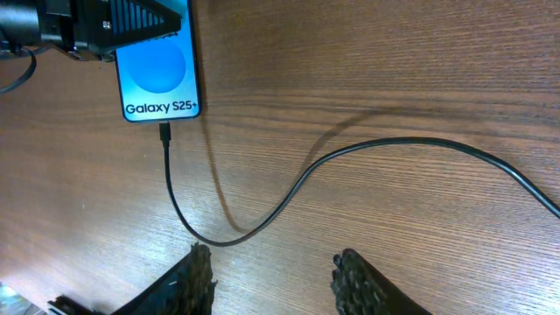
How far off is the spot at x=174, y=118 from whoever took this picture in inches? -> approx. 12 inches
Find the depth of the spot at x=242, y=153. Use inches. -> approx. 11 inches
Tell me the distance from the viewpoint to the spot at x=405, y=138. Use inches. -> approx. 8 inches
